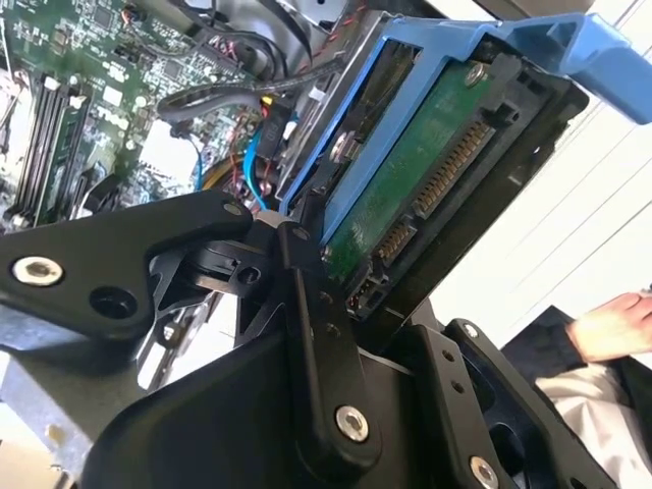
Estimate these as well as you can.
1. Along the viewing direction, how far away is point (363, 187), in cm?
The camera is 12.6cm from point (363, 187).
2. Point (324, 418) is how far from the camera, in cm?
Roughly 6.3cm from the viewpoint.
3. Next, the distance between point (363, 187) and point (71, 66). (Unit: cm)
roughly 31.9cm
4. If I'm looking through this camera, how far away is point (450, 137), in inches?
Close to 3.7in.
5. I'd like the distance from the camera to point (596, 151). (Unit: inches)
Roughly 14.5in from the viewpoint.
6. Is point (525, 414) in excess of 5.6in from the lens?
No.
